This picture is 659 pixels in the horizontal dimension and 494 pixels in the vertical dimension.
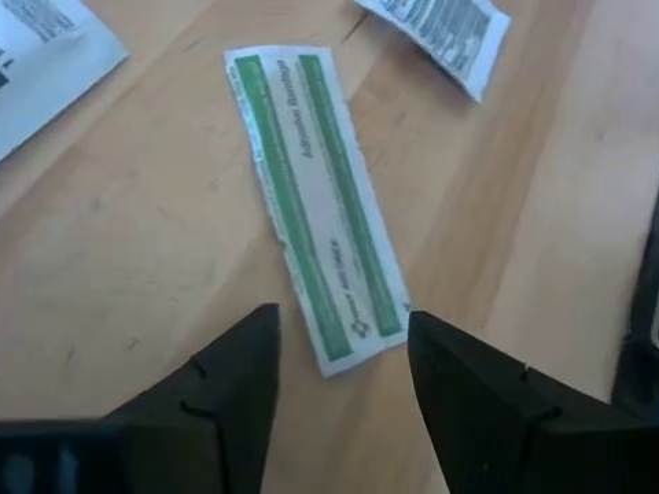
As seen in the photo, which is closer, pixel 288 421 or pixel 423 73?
pixel 288 421

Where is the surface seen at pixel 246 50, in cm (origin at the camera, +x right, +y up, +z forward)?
(-2.3, 5.3, 12.0)

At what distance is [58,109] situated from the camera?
94mm

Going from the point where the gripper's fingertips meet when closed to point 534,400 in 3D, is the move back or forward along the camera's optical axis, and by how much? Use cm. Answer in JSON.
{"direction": "back", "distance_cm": 4.4}

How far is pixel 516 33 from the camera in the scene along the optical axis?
0.180 meters

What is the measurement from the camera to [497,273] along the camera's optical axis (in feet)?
0.494

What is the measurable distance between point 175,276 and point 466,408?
6.7cm

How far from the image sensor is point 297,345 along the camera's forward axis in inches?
4.40

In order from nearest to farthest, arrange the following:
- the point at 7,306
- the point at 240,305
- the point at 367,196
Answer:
the point at 7,306
the point at 240,305
the point at 367,196

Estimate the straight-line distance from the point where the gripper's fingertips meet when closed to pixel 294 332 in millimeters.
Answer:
13

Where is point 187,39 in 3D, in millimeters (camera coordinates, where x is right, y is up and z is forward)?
(-37, 53, 112)

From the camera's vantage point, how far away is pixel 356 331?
12.1cm

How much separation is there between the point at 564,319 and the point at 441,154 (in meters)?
0.075

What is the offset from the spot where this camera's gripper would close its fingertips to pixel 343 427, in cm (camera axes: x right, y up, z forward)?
(0.0, -2.6, 0.4)

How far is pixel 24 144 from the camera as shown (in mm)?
90

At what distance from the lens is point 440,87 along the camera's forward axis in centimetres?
15.3

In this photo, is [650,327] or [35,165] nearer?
[35,165]

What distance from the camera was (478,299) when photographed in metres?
0.144

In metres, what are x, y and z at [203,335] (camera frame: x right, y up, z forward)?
(-0.029, -0.020, 0.101)

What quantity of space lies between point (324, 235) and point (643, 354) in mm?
131

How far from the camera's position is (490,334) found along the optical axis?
5.67 inches

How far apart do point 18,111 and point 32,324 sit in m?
0.045

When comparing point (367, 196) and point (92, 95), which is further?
point (367, 196)

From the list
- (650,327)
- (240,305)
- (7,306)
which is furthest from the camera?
(650,327)

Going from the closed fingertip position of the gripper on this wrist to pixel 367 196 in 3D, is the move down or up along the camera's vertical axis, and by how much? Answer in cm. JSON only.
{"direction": "up", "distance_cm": 3.4}

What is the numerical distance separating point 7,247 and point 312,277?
0.069 meters

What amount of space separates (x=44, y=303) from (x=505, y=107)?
0.525 ft
